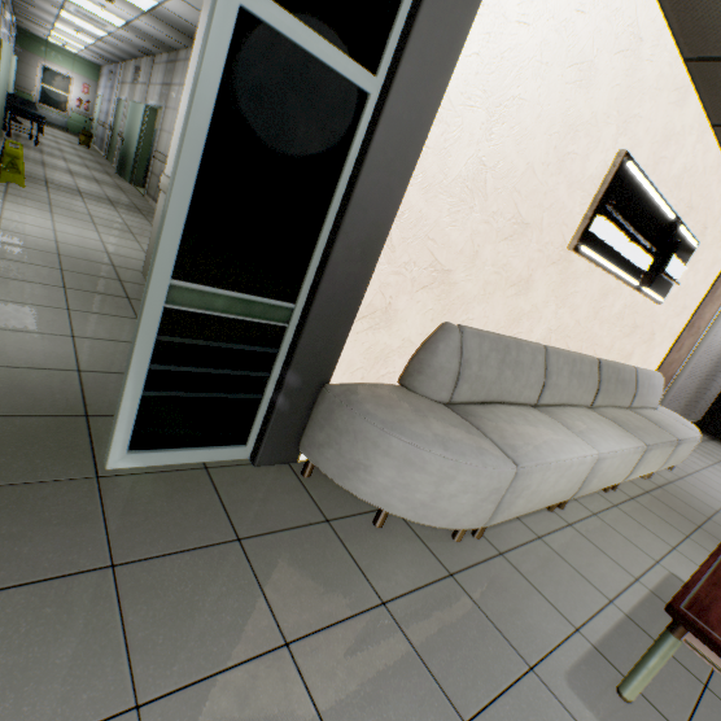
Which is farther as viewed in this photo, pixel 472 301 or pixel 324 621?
pixel 472 301

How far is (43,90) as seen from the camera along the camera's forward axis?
59.4 feet

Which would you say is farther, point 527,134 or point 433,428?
point 527,134

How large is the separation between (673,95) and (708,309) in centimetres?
440

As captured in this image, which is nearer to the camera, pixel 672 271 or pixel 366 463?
pixel 366 463

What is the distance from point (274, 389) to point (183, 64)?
9.60 m

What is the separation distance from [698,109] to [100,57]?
66.1 ft

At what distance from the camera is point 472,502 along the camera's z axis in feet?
7.36

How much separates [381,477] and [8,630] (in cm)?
149

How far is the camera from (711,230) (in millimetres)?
4742

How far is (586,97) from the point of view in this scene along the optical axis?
99.8 inches

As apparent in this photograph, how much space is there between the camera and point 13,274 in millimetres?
3472

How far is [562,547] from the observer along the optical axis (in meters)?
2.86

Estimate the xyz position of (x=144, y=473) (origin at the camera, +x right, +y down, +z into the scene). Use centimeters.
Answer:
(-105, 55, 203)

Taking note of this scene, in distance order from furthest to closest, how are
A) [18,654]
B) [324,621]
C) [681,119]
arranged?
[681,119] → [324,621] → [18,654]

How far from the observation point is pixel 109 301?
371 centimetres

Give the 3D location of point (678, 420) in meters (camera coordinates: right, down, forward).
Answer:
(4.40, 0.83, 5.77)

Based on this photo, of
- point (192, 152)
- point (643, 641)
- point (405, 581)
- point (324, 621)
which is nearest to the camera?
point (192, 152)

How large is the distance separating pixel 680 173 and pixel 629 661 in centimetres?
385

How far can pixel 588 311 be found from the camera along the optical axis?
3.94m

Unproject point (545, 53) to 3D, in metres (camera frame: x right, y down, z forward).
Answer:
(0.99, -1.64, 2.19)

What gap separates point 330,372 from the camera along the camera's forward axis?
238 centimetres

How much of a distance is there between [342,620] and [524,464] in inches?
50.8
